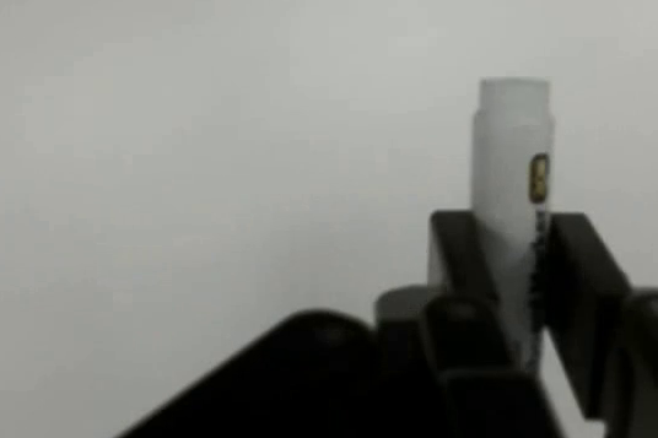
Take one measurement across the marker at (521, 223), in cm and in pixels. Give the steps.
Physical span ~ 1.2 cm
Edges: (478, 222), (548, 225)
Apparent span = sqrt((548 - 478)**2 + (225 - 222)**2) = 70 px
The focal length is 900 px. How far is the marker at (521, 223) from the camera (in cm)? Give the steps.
Distance from the camera = focal length * physical span / apparent span = 900 * 1.2 / 70 = 15.4 cm
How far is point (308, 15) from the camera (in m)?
0.331
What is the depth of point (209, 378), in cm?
11.2
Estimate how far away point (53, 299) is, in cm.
32.6
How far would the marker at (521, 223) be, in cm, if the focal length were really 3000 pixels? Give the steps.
Distance from the camera = focal length * physical span / apparent span = 3000 * 1.2 / 70 = 51.4 cm
